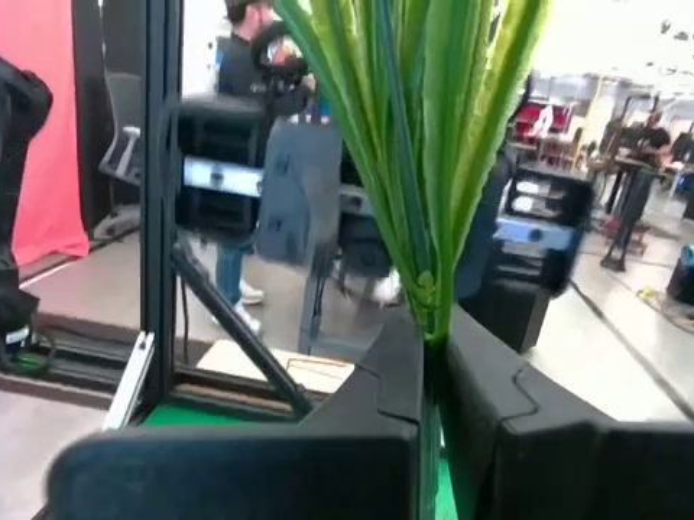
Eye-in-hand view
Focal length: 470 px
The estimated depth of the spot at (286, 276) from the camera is 3.2 m.
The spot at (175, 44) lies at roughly 0.5 m from the camera.
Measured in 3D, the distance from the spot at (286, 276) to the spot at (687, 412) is 2.4 m.
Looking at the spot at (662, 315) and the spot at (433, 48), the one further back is the spot at (662, 315).
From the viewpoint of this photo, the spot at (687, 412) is 2.3 m away.
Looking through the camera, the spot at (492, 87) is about 0.1 m away.
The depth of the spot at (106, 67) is 3.3 m.
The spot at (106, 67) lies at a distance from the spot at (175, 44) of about 3.4 m.
